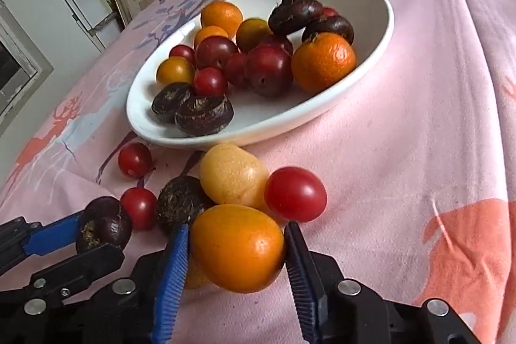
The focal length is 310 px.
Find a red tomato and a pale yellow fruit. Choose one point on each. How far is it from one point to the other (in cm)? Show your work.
Red tomato: pixel (294, 192), depth ≈ 14.9 cm
Pale yellow fruit: pixel (234, 176), depth ≈ 16.2 cm
Gap in the image plane ≈ 3.1 cm
Depth gap = 16.2 - 14.9 = 1.3 cm
Straight-line distance = √(gap in the image plane² + depth gap²) = √(3.1² + 1.3²) = 3.4 cm
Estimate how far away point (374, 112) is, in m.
0.188
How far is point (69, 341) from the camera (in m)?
0.062
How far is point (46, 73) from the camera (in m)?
1.219
